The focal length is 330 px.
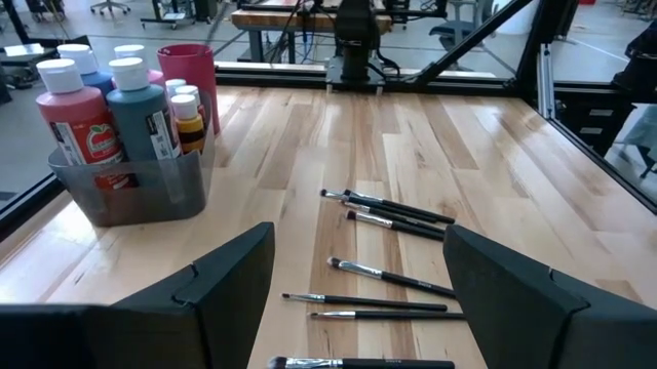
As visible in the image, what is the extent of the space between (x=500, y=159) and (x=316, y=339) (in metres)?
0.395

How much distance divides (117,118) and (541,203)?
1.580 ft

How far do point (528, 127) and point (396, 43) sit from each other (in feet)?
12.517

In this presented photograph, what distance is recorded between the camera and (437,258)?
0.335m

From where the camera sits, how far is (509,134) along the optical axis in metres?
0.572

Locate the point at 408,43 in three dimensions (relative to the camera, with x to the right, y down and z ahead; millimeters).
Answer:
(927, -1727, 3959)

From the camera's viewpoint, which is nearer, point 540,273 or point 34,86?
point 540,273

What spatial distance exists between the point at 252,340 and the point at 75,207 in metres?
0.411

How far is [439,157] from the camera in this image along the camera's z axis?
1.649 feet

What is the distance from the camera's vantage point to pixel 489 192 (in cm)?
43.2

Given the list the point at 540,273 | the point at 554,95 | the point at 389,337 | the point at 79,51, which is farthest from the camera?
the point at 554,95

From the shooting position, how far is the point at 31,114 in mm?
2617

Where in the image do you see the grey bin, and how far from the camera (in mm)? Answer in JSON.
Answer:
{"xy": [133, 190], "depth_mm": 337}

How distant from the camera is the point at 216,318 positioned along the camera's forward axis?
6.5 cm

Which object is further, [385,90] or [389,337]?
[385,90]

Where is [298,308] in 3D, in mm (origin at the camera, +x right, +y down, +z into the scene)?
(-28, 103, 285)

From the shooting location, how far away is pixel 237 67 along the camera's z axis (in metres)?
0.795

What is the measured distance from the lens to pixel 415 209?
39.1 centimetres
